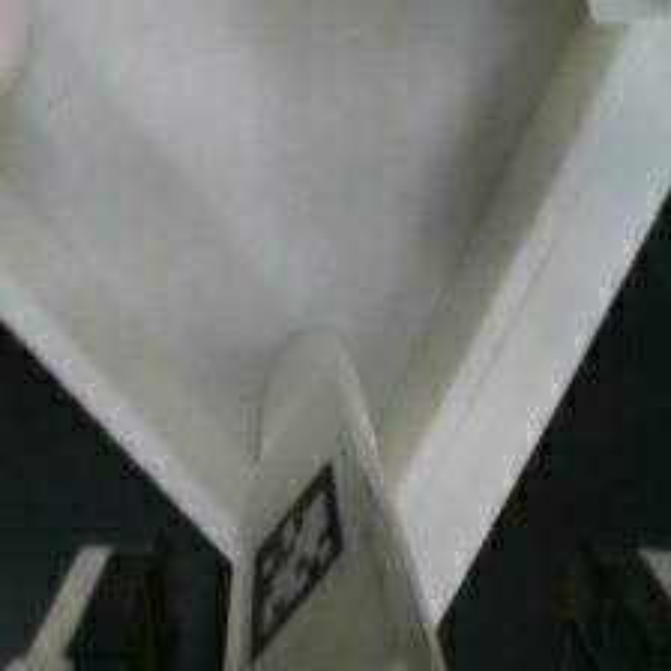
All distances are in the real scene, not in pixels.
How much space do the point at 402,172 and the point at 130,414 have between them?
85mm

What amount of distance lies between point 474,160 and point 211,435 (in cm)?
9.2

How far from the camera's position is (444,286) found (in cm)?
15.0

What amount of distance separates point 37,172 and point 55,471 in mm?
53

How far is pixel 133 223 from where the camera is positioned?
0.445ft

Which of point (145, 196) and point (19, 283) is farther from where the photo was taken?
point (145, 196)

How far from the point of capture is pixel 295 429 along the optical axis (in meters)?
0.12

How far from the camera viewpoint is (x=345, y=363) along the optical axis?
142mm

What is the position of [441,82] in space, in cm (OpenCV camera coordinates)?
(3.0, -4.1, 13.9)

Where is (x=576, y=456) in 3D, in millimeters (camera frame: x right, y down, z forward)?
(84, 25, 169)

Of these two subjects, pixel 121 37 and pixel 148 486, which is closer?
pixel 121 37

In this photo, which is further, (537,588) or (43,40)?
(537,588)

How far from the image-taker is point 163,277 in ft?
0.46

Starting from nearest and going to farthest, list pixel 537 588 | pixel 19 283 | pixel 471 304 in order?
1. pixel 19 283
2. pixel 471 304
3. pixel 537 588

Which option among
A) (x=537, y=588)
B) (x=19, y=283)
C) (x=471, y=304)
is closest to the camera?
(x=19, y=283)

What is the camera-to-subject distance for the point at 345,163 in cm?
14.0

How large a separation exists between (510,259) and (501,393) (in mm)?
21

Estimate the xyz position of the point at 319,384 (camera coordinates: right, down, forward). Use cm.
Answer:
(-0.6, 0.8, 12.4)

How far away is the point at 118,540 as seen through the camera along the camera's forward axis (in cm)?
15.4

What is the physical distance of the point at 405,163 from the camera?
0.467 ft

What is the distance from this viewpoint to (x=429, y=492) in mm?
133

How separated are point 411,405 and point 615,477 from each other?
0.09 m
